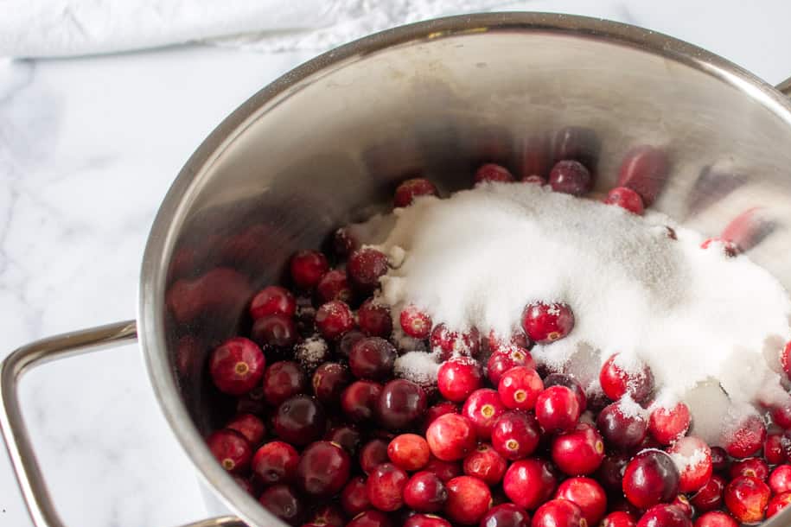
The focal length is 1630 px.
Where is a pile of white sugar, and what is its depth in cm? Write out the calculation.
Pixel: (600, 286)
Endpoints: (366, 224), (783, 342)
Size in the image = sqrt((783 - 366)^2 + (342 - 224)^2) = 433 px
Physical size: about 14.0 cm
Distance from the camera = focal length * physical size / size in the image = 1630 * 14.0 / 433 = 52.7 cm
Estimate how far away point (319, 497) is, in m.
0.488
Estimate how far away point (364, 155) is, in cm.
55.1
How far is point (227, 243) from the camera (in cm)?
51.6
